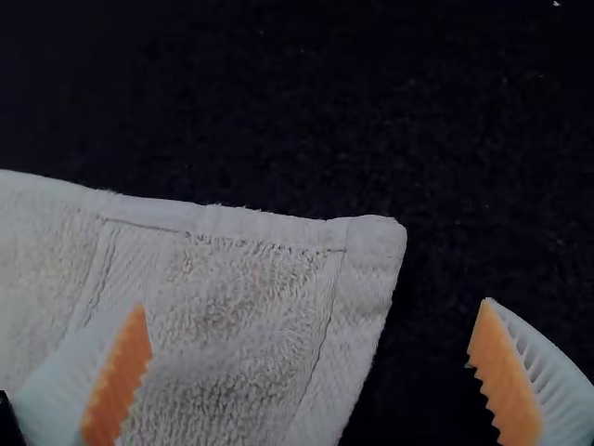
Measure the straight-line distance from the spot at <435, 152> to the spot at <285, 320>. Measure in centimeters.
It's about 5.8 centimeters.

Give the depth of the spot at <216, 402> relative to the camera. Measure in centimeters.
Roughly 11.6 centimeters.

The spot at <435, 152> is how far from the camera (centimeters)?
13.1 centimeters.

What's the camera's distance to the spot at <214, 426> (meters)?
It's about 0.114 meters away.

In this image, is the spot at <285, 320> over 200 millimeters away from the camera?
no

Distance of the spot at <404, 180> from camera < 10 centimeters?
no

